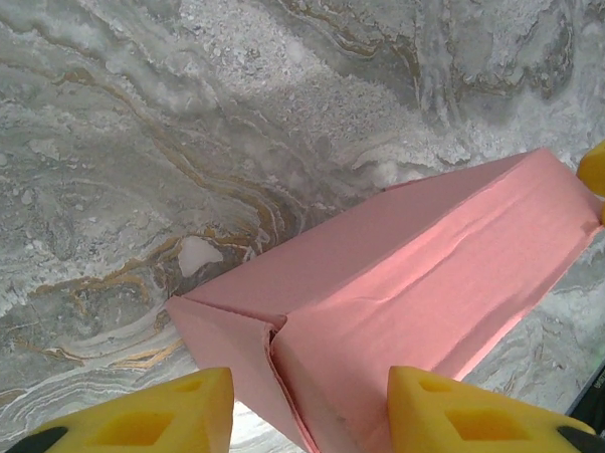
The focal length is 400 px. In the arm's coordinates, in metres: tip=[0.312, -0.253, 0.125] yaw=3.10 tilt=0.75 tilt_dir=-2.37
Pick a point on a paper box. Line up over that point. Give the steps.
Paper box: at (422, 275)
Spot straight below the gripper: (301, 386)
Offset right in the image ≈ 0.041 m
Offset up in the image ≈ 0.027 m
Image right, in the arm's axes = (cos(yaw), sin(yaw)) = (cos(3.10), sin(3.10)) = (-0.999, 0.042)
Image up, in the arm's axes = (-sin(yaw), cos(yaw)) = (-0.042, -0.999)
Move = offset right · image right + offset up · image up = 0.041 · (-0.999, 0.042) + 0.027 · (-0.042, -0.999) = (-0.042, -0.025) m
Goal = tip + move = (0.312, -0.253) + (-0.042, -0.025) = (0.270, -0.278) m
Distance to move = √((-0.042)² + (-0.025)²) = 0.049 m
Already lined up (within 0.02 m)? 0.049 ≥ 0.02, so no
